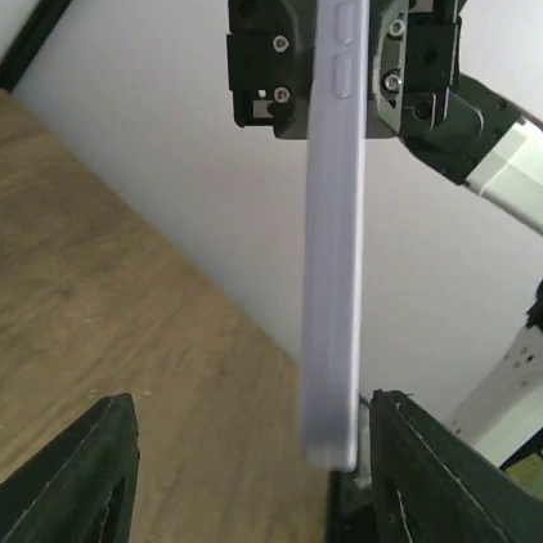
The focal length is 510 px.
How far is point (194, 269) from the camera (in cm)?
78.3
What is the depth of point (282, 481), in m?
0.581
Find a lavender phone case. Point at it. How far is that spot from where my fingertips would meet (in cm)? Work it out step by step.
Where the fingertips would meet: at (252, 422), depth: about 9.5 cm
Lavender phone case: at (335, 246), depth: about 10.7 cm
Forward = object depth - fingertip depth = 10.7 - 9.5 = 1.2 cm
Right of the fingertips: about 1.7 cm
Down from the fingertips: about -3.3 cm
Distance = sqrt(forward^2 + right^2 + down^2) = sqrt(1.2^2 + 1.7^2 + (-3.3)^2) = 3.9 cm
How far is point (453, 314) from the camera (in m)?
0.804
